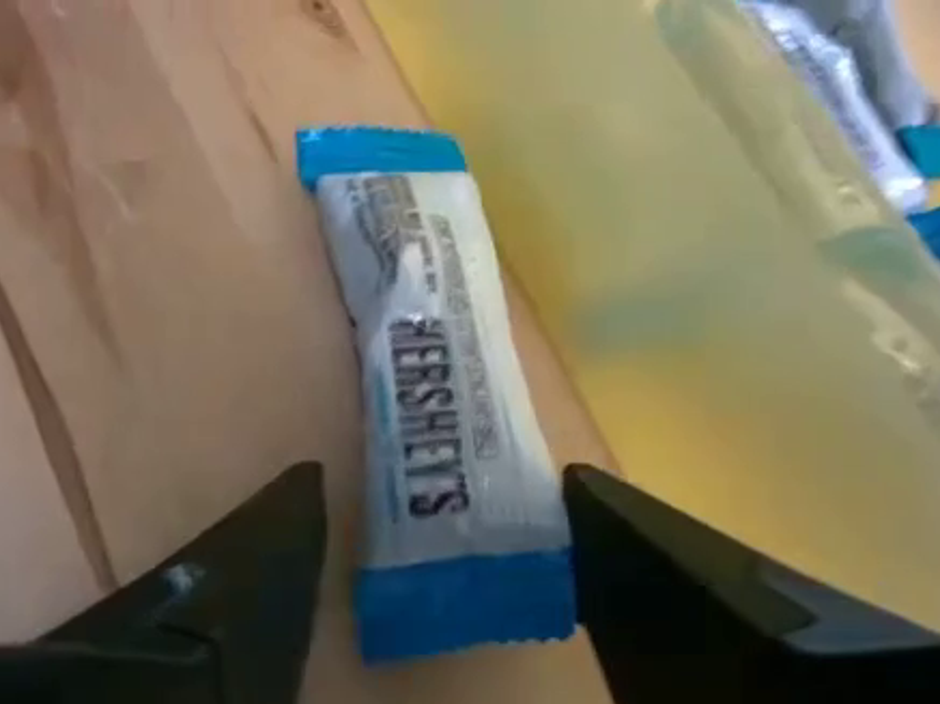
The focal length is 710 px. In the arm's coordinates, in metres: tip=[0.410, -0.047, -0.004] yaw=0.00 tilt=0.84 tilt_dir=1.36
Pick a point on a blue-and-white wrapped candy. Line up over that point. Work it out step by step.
Blue-and-white wrapped candy: at (429, 466)
Spot straight below the gripper: (457, 503)
Gap right in the image ≈ -0.007 m
Gap up in the image ≈ 0.003 m
Image right, in the arm's axes = (cos(yaw), sin(yaw)) = (cos(0.00), sin(0.00)) = (1.000, 0.000)
Image up, in the arm's axes = (-sin(yaw), cos(yaw)) = (0.000, 1.000)
Move = gap right × image right + gap up × image up = -0.007 × (1.000, 0.000) + 0.003 × (0.000, 1.000) = (-0.007, 0.003) m
Goal = tip + move = (0.410, -0.047) + (-0.007, 0.003) = (0.403, -0.044) m
Distance to move = √((-0.007)² + 0.003²) = 0.008 m
Already lined up (within 0.02 m)? 0.008 < 0.02, so yes
